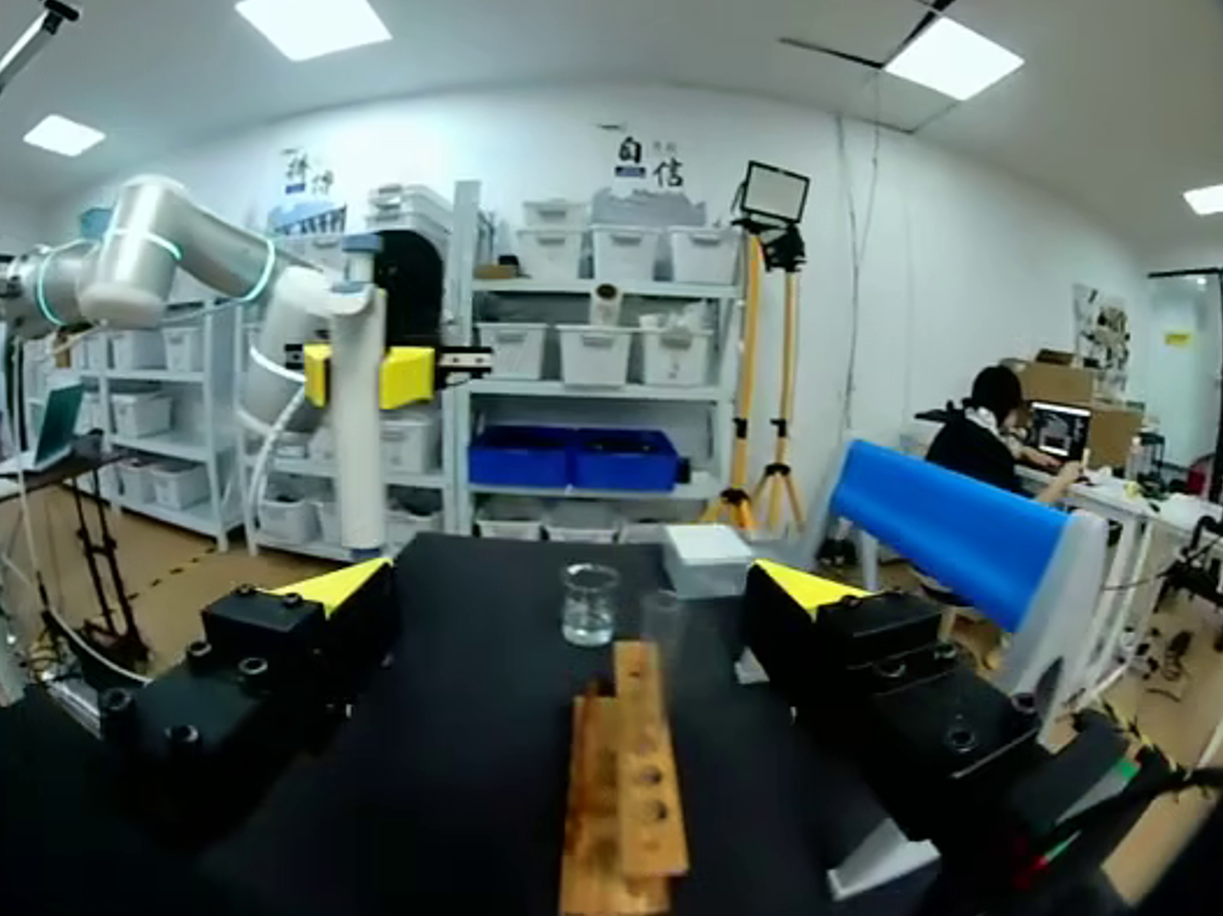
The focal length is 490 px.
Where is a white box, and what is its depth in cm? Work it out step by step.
Position in the image: (594, 352)
Edge pixels: (561, 355), (628, 355)
Size in the image = 628 - 561 = 67 px
Physical size ~ 25.8 cm
Distance = focal length * physical size / size in the image = 490 * 25.8 / 67 = 188.7 cm
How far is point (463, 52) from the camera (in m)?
2.060
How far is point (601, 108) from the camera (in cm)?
237.5
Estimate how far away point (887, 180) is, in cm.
234.4
